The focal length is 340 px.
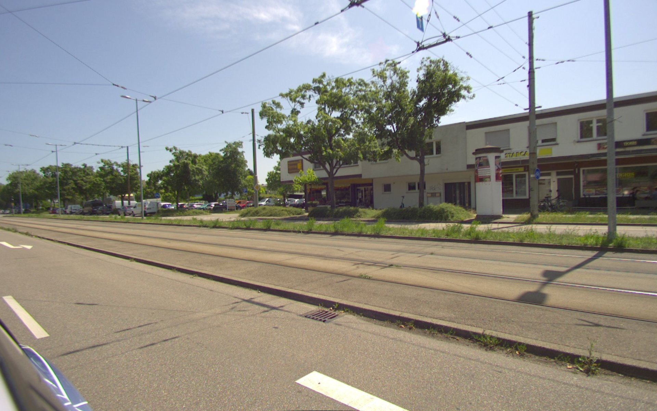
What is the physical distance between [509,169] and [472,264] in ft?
75.9

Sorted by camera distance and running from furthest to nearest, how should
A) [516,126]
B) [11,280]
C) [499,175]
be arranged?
[516,126], [499,175], [11,280]

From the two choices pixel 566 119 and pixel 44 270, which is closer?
pixel 44 270

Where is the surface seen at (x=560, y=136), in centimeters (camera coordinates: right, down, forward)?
(1601, -448, 2306)

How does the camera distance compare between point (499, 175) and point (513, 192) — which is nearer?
point (499, 175)

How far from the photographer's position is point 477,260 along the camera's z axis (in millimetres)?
7717

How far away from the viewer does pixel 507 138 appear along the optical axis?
25.2 meters

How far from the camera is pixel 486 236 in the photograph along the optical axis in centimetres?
1017

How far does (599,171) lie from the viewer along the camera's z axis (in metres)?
27.0

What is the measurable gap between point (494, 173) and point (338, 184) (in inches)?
803

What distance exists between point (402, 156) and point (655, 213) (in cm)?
1548

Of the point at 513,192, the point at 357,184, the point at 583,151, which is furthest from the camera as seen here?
the point at 357,184

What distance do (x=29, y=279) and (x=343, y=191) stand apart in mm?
38359

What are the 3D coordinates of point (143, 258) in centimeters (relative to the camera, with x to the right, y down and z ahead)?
(-512, 151, 974)

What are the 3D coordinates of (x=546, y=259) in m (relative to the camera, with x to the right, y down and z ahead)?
(4.99, 1.19, 7.63)

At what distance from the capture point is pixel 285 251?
1021cm

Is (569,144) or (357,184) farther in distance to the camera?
(357,184)

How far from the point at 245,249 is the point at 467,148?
72.5 feet

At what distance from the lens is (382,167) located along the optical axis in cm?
3208

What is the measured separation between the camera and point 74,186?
258 ft

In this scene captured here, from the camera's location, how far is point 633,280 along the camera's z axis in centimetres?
546

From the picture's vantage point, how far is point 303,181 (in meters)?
34.6

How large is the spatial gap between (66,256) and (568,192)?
30.1 meters
